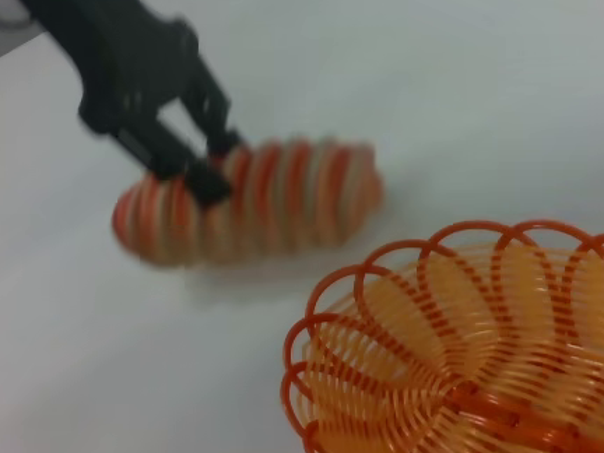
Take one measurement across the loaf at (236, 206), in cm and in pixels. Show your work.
True size: about 17.4 cm
Opposite edges: (114, 230), (380, 178)
Size in the image = sqrt((380 - 114)^2 + (230 - 178)^2) = 271 px
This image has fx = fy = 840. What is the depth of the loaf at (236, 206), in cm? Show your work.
Depth = focal length * true size / size in the image = 840 * 17.4 / 271 = 53.9 cm
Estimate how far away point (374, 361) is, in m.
0.455
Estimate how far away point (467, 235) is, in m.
0.526
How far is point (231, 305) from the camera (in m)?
0.548
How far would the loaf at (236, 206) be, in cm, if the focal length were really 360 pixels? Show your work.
Depth = focal length * true size / size in the image = 360 * 17.4 / 271 = 23.1 cm
